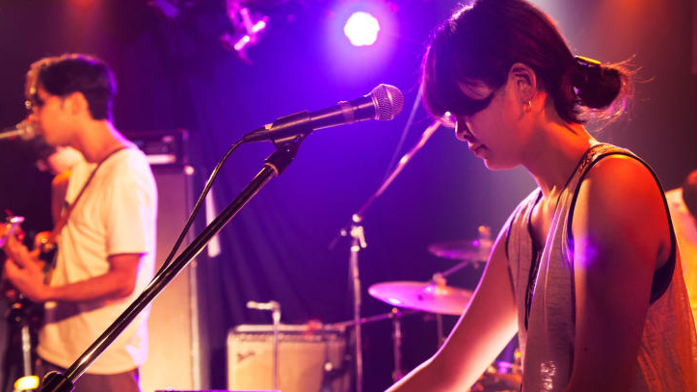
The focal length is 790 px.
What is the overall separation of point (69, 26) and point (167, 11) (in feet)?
4.62

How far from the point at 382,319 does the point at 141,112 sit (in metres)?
2.90

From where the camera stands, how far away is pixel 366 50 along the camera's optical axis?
680cm

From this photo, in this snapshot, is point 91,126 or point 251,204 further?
point 251,204

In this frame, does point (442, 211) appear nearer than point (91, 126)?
No

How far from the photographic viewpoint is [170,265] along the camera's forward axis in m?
1.49

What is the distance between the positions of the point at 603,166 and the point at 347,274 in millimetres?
5675

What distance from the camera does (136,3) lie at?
7.29 m

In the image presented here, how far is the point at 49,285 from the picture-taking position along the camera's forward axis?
3218 mm

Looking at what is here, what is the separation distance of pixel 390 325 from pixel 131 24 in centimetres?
355

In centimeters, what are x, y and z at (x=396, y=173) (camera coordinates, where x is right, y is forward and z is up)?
(42, 676, 19)

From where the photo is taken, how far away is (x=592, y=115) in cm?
158

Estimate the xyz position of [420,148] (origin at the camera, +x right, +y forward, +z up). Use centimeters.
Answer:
(62, 673, 40)

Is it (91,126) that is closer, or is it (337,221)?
(91,126)

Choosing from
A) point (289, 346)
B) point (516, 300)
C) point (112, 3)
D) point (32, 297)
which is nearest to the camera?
point (516, 300)

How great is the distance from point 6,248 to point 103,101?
0.74 metres

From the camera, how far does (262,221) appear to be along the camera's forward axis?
23.2 ft

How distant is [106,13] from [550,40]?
256 inches

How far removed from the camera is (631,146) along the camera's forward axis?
617cm

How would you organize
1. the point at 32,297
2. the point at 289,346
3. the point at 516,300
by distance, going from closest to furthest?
the point at 516,300
the point at 32,297
the point at 289,346

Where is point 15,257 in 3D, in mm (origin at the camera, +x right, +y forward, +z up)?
(-1378, 3367, -260)

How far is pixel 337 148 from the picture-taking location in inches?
275

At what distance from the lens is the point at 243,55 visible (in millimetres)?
6795
